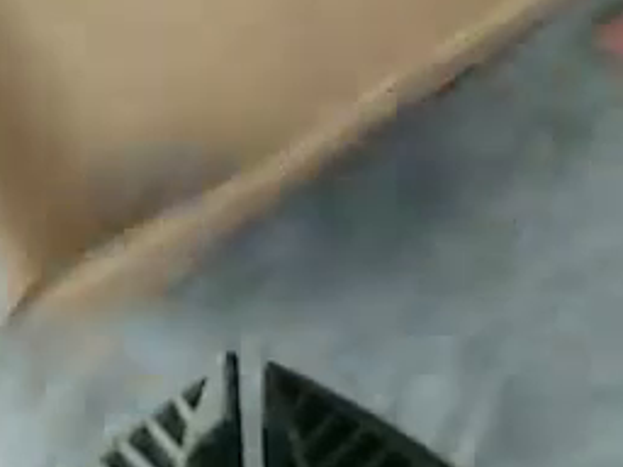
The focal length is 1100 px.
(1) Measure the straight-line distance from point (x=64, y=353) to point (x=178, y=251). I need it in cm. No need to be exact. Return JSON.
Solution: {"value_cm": 3}
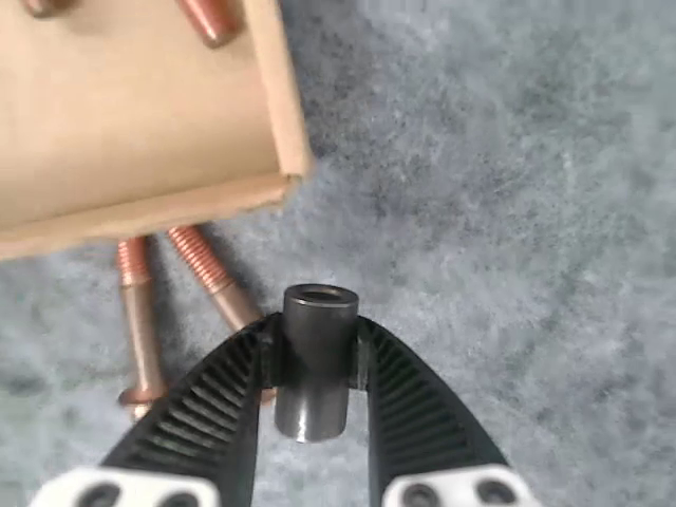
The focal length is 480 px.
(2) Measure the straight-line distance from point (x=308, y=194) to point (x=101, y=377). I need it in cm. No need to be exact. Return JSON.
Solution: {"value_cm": 10}
